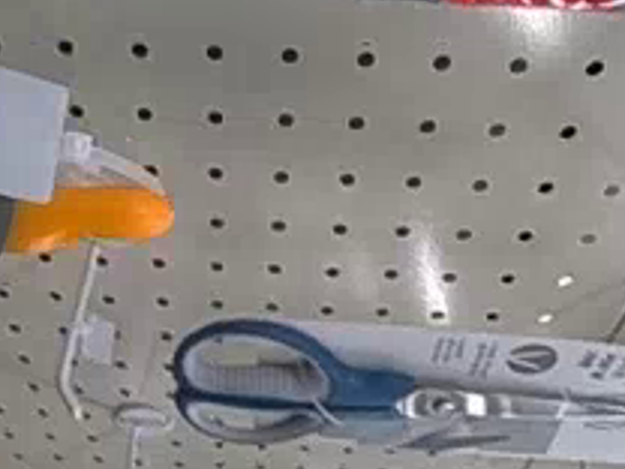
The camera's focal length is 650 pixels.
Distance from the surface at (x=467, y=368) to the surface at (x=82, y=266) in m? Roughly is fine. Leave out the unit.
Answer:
0.19
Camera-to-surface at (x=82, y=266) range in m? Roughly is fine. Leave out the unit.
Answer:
0.32
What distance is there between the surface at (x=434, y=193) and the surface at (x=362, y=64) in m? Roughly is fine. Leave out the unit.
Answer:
0.07
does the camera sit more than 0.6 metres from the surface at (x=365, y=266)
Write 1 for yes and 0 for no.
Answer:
0
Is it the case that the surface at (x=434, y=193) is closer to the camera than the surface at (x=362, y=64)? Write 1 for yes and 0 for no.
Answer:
0
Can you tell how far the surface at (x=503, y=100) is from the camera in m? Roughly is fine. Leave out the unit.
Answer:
0.27
